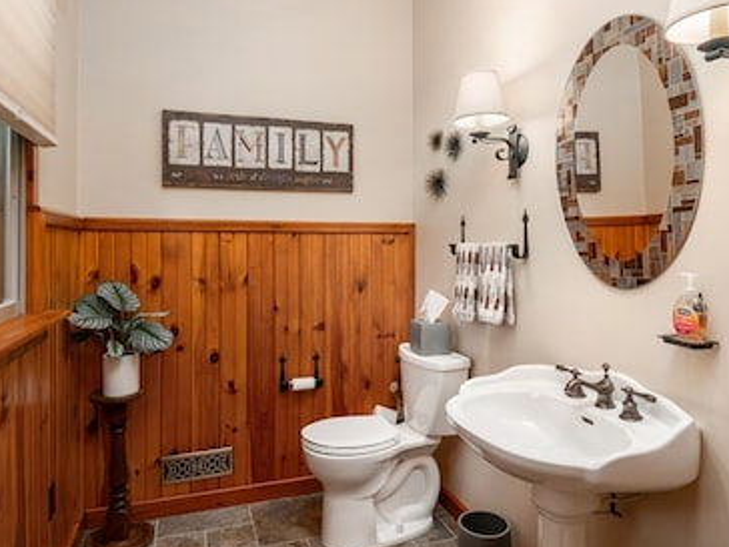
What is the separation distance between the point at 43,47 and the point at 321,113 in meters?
1.44

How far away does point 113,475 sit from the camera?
7.78 ft

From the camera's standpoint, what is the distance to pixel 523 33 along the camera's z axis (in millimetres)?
2059

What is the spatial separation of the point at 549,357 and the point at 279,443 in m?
1.52

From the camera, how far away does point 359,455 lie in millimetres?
2287

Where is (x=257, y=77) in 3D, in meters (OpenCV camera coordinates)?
(-0.56, -1.03, 2.73)

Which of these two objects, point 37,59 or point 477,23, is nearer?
point 37,59

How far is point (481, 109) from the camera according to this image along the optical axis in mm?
2041

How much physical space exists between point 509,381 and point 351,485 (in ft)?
2.95

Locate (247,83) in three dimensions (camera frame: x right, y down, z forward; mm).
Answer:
(-608, -993, 2715)

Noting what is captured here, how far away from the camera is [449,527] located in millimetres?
2573

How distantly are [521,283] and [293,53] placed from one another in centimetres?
171

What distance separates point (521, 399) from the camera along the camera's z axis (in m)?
1.79

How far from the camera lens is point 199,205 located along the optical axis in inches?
106

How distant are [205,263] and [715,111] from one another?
7.17 ft

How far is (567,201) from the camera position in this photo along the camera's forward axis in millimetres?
1838

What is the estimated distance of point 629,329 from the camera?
1.63 meters

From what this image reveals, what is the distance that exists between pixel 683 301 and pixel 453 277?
1.27 m

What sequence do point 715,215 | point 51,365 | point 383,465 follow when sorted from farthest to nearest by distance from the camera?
point 383,465, point 51,365, point 715,215

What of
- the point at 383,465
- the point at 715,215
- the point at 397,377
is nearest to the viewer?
the point at 715,215

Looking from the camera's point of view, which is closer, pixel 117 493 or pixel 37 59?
pixel 37 59

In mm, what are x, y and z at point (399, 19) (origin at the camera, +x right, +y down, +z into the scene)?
(201, -1464, 2981)

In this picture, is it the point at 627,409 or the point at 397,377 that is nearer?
the point at 627,409
